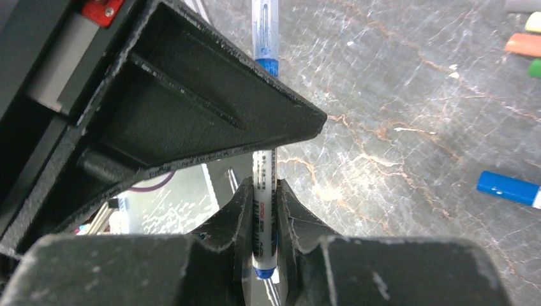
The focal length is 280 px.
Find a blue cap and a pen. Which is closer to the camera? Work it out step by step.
Blue cap: at (502, 186), depth ≈ 18.7 cm
Pen: at (265, 37), depth ≈ 11.3 cm
Depths: 11.3 < 18.7
Closer: pen
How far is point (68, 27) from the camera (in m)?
0.077
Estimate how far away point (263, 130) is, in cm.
11.5
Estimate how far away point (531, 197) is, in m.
0.176
